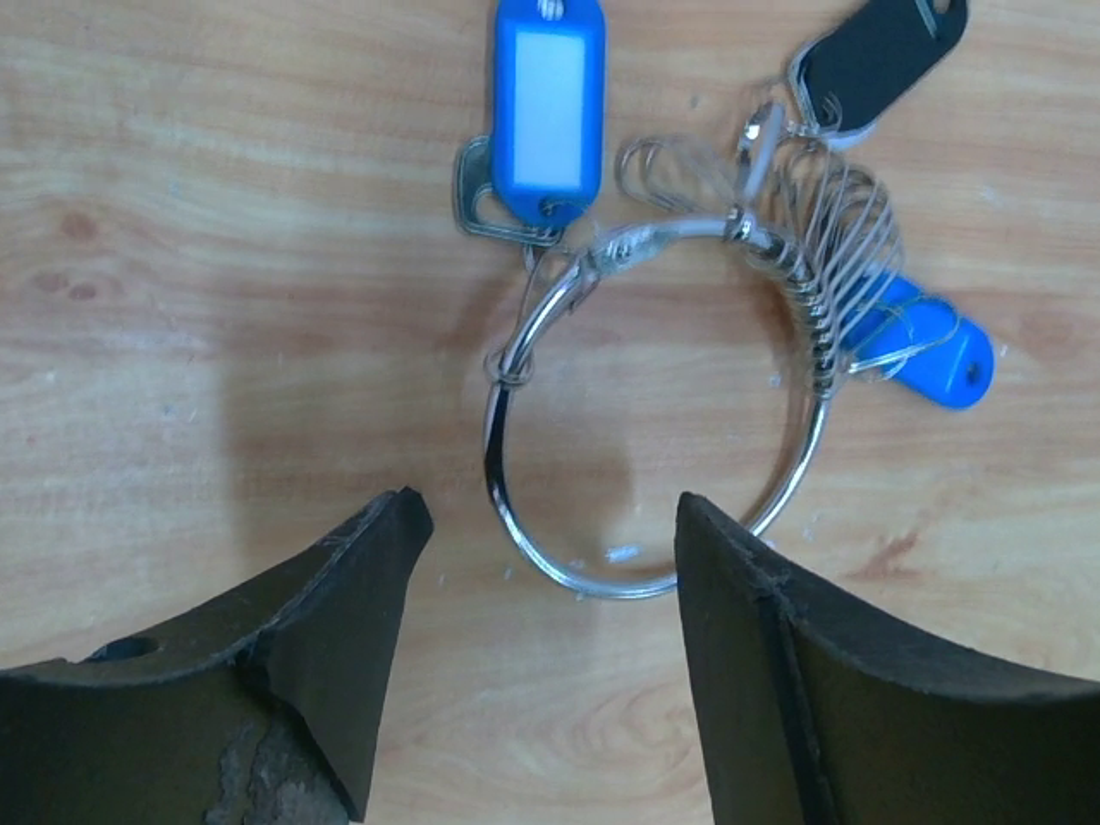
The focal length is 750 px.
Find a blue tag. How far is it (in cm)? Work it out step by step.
Pixel: (545, 88)
Edges: (493, 113), (604, 117)
Size in pixels = sqrt((604 - 493)**2 + (117 - 113)**2) = 111 px
Actual size ~ 2.2 cm
Depth = focal length * actual size / size in pixels = 750 * 2.2 / 111 = 14.9 cm
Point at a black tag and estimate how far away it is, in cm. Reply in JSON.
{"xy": [877, 52], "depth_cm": 16.6}
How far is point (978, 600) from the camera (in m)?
0.20
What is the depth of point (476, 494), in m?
0.16
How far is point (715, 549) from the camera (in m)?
0.11
